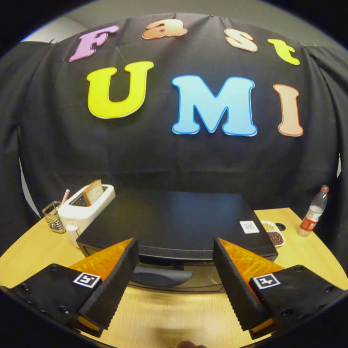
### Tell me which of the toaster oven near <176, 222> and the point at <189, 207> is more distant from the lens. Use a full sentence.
Of the toaster oven near <176, 222> and the point at <189, 207>, the one sitting further away is the point at <189, 207>.

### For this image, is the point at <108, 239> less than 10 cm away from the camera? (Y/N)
N

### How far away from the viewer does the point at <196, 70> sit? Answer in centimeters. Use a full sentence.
From where the picture was taken, the point at <196, 70> is about 49.7 cm away.

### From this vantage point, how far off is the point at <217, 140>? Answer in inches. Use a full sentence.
The distance between the lens and the point at <217, 140> is 23.0 in.

